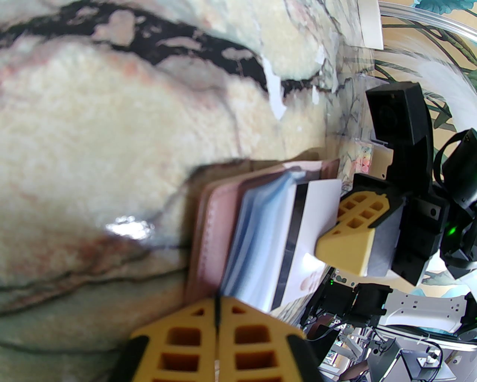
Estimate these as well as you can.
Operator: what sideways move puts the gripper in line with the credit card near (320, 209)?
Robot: Right 2.7 in
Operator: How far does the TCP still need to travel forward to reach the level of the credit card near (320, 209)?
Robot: Roughly 1.9 in
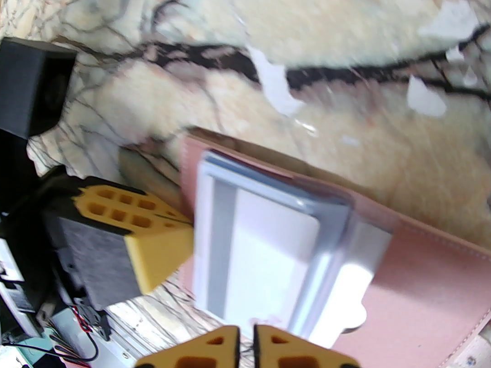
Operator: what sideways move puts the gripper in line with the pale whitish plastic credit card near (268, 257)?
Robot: Right 0.2 in
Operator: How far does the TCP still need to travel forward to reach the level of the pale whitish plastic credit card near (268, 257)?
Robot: Roughly 1.3 in
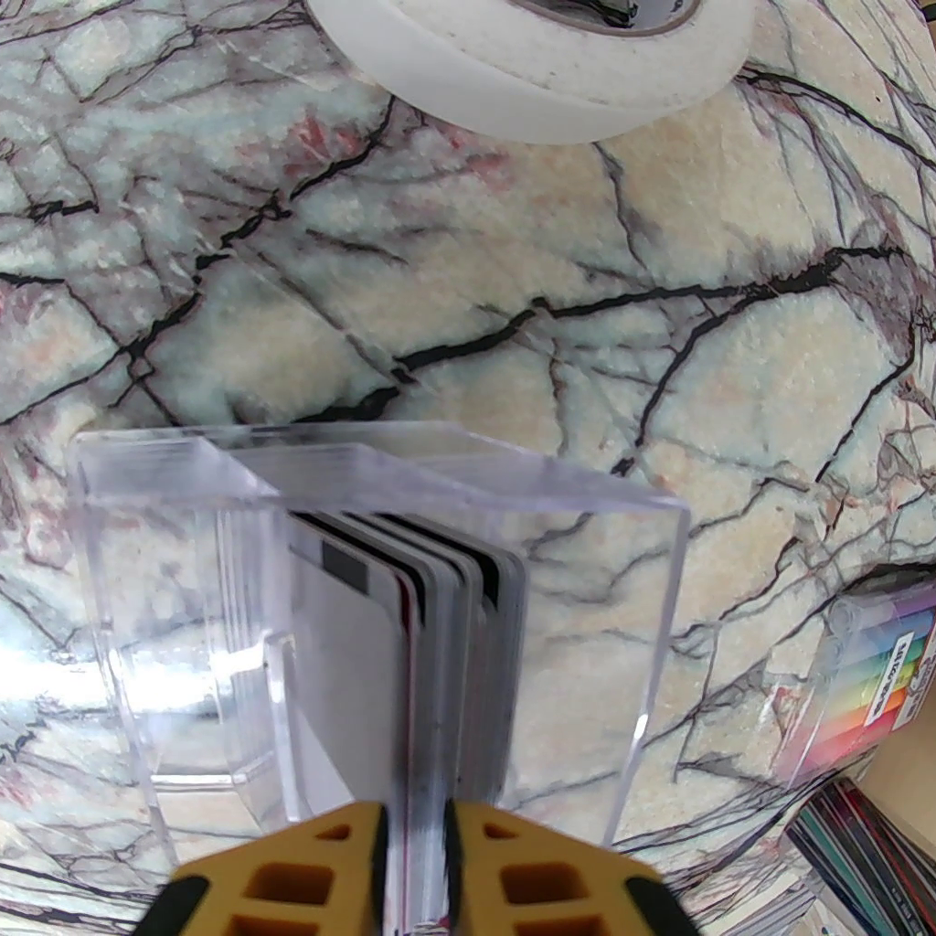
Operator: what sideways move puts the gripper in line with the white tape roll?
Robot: Right 0.9 in
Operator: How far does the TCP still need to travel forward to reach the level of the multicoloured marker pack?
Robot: Roughly 3.5 in
